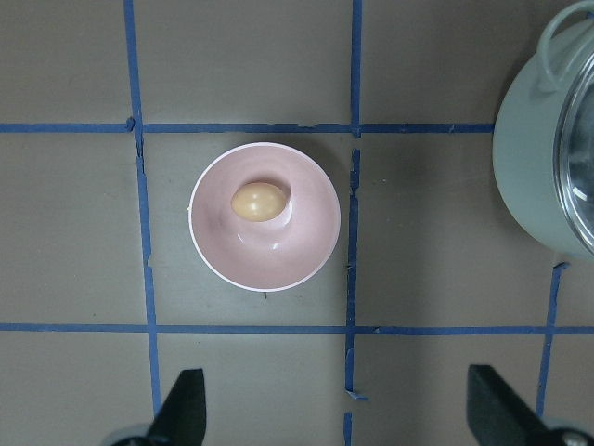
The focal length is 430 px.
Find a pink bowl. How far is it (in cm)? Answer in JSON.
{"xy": [273, 255], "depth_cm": 48.1}
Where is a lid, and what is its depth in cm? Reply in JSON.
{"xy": [574, 158], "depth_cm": 35.6}
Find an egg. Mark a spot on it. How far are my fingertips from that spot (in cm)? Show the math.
Where the fingertips would meet: pixel (332, 379), depth ≈ 16.0 cm
Egg: pixel (256, 202), depth ≈ 45.0 cm
Ahead = object depth - fingertip depth = 45.0 - 16.0 = 29.0 cm
Right of the fingertips ≈ -5.7 cm
Down from the fingertips ≈ -8.1 cm
Total distance = sqrt(ahead^2 + right^2 + down^2) = sqrt(29.0^2 + (-5.7)^2 + (-8.1)^2) = 30.6 cm
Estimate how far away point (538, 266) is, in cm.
50.1
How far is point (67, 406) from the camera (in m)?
0.55
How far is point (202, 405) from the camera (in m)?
0.14
